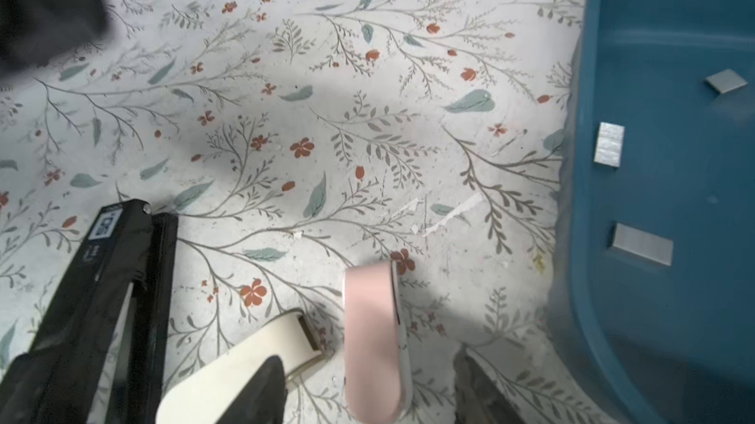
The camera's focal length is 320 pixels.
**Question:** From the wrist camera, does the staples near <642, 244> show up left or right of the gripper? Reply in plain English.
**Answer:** Right, as far as I can tell.

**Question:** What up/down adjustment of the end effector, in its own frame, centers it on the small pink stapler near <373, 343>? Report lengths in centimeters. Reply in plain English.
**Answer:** Go 2.1 centimetres down.

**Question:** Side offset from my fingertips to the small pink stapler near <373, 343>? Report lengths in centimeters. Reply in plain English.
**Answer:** About 0.3 centimetres right.

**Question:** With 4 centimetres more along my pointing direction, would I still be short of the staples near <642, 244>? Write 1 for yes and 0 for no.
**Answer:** 1

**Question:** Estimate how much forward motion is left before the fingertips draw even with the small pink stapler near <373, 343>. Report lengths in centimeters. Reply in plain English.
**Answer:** That'd be 2.7 centimetres.

